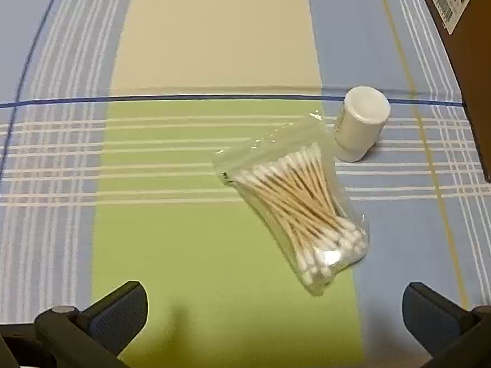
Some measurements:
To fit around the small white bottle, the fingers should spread 1.0 in.
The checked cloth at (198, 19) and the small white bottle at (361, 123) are 6.2 in apart.
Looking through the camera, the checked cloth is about 11.5 in away.
